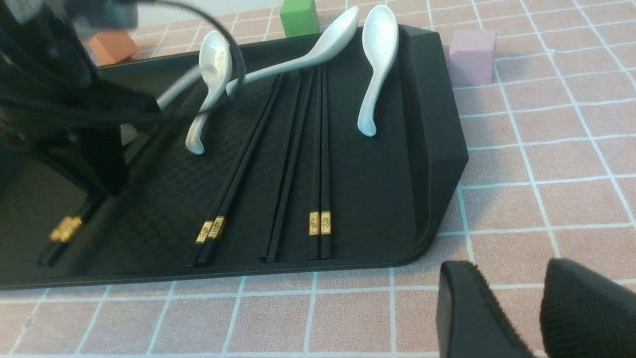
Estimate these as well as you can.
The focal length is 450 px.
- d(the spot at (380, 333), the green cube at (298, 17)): 35.4 cm
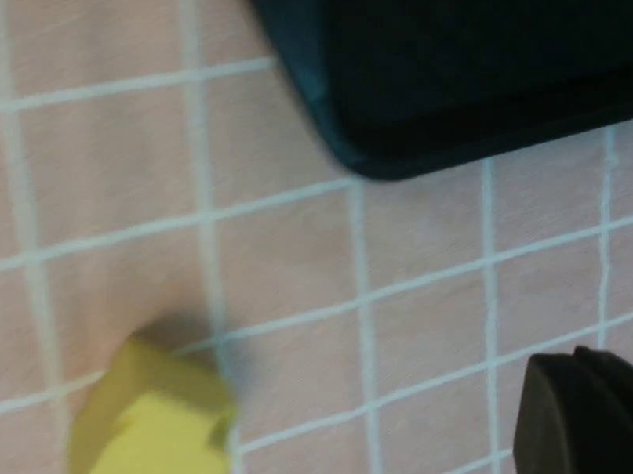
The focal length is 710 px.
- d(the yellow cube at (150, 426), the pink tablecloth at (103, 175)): 7.0 cm
